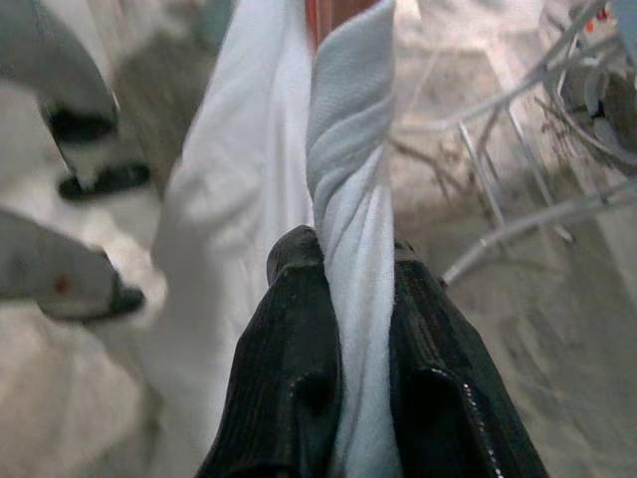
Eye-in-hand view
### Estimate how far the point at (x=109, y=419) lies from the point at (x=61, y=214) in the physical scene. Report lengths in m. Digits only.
0.444

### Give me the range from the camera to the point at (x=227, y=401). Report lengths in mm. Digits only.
54

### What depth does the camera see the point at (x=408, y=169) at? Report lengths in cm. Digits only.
119.3

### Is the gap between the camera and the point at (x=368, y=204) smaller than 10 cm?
yes

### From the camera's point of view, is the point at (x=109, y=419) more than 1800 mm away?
no

